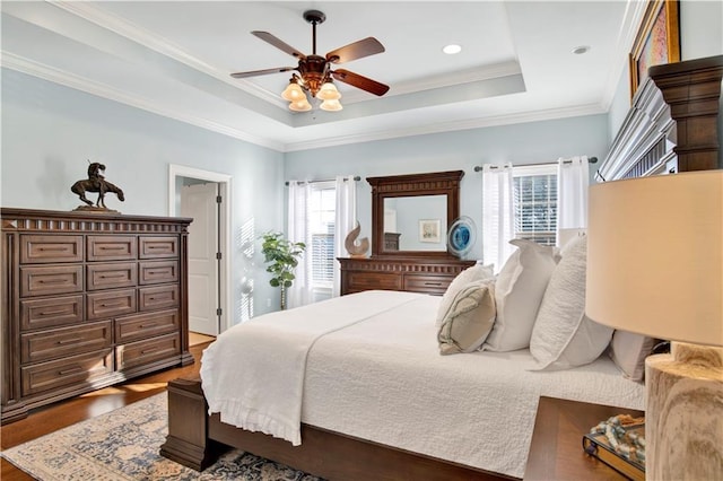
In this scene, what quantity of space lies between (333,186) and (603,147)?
3297mm

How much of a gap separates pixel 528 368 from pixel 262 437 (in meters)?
1.35

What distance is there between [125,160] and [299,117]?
2.03 m

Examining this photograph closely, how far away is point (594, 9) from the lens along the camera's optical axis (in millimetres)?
2500

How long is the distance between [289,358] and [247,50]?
2883 mm

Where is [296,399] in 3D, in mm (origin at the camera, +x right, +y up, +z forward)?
(-303, -740, 1860)

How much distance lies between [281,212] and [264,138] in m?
1.12

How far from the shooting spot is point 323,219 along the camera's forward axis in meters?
5.79

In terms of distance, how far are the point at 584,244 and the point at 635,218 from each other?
97 cm

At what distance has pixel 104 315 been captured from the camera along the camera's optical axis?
3.38 meters

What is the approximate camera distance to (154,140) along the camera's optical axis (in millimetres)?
4223

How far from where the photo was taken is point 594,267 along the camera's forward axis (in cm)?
76

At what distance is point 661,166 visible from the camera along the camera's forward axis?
1543 millimetres

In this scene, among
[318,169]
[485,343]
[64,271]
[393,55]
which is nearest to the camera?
[485,343]

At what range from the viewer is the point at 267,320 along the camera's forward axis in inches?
90.3

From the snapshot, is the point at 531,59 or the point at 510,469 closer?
the point at 510,469

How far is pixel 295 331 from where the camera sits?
2055mm

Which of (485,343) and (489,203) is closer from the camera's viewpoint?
(485,343)

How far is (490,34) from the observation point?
330 centimetres

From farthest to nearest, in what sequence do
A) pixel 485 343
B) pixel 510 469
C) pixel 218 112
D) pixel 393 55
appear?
pixel 218 112 > pixel 393 55 > pixel 485 343 > pixel 510 469

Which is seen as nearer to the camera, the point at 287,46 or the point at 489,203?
the point at 287,46

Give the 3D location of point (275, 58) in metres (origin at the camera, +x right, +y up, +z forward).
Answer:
(-0.81, 1.71, 3.74)

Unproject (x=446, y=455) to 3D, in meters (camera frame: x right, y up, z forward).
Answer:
(0.33, -0.84, 1.56)
